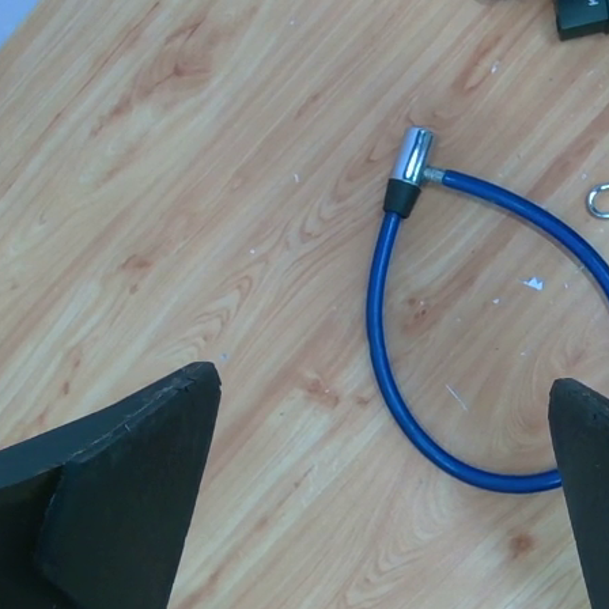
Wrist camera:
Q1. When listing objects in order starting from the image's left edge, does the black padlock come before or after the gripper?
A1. After

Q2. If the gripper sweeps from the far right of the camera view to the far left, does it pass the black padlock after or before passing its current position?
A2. Before

